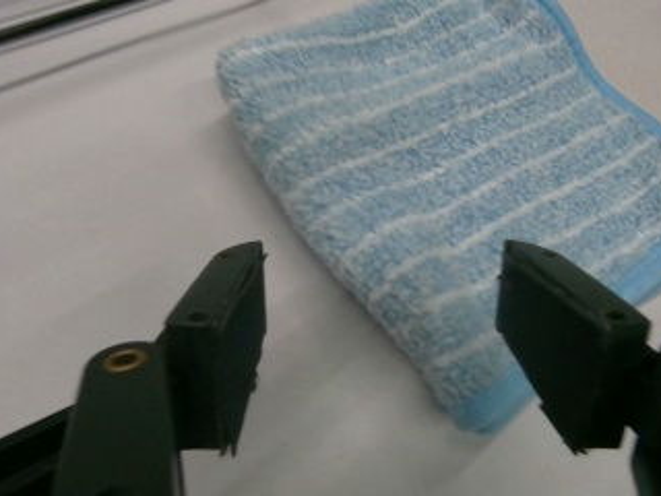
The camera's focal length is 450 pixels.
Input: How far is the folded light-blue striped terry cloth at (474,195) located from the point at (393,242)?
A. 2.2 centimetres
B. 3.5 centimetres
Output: B
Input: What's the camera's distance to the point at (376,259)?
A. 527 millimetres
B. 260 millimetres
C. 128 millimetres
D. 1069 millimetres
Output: C
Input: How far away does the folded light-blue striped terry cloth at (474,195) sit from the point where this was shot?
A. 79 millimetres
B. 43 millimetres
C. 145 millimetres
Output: C
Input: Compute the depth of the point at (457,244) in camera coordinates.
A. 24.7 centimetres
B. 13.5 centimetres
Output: B
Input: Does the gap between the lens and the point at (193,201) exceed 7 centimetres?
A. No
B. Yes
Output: B
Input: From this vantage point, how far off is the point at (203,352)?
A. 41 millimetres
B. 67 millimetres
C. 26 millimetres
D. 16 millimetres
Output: B
